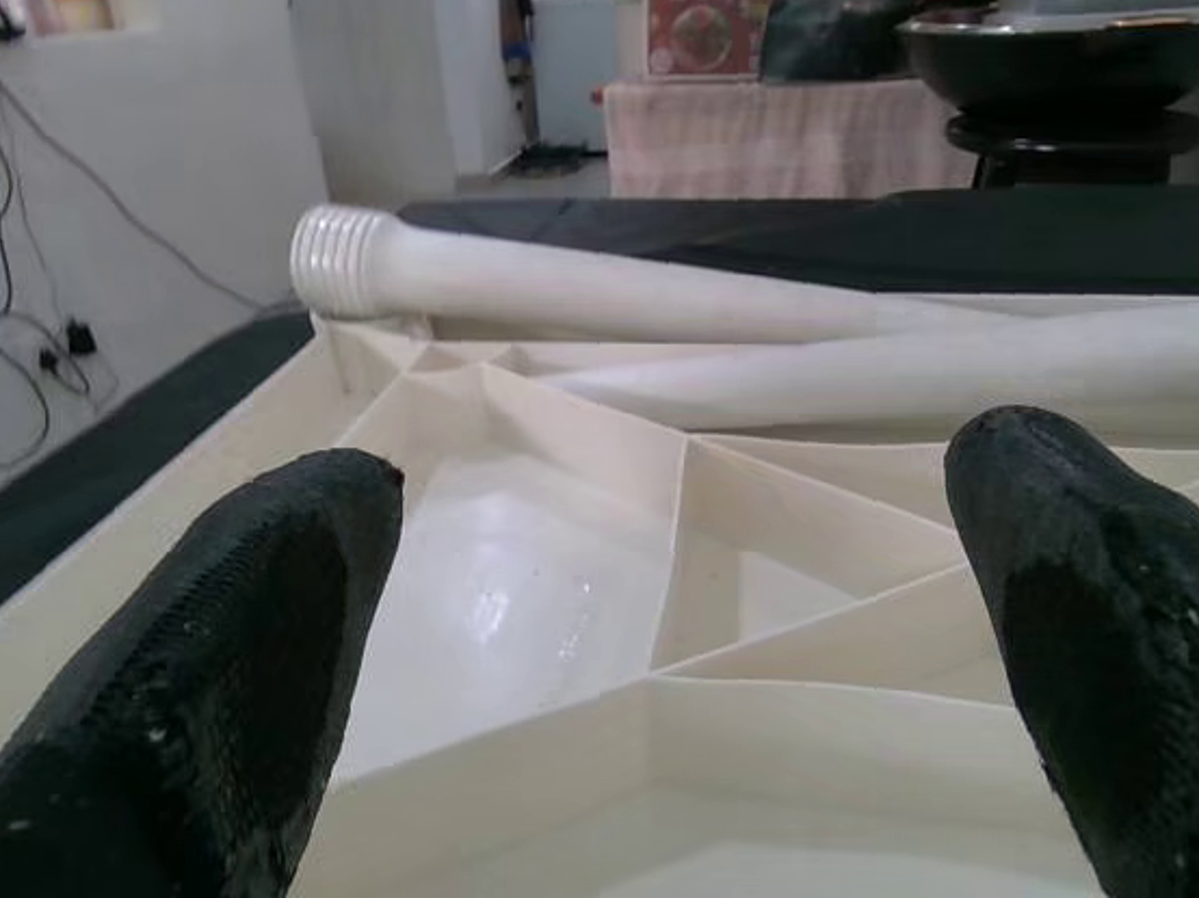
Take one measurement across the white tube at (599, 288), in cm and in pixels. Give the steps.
Actual size ≈ 22.6 cm
Edges: (293, 258), (959, 324)
Apparent size = √((959 - 293)² + (324 - 258)²) = 669 px
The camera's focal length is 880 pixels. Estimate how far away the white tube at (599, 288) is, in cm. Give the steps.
Distance = focal length · actual size / apparent size = 880 · 22.6 / 669 = 29.7 cm
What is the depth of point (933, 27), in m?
0.882
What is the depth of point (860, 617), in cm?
17.2
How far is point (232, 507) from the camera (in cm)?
7.8
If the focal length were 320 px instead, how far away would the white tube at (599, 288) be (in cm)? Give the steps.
Distance = focal length · actual size / apparent size = 320 · 22.6 / 669 = 10.8 cm
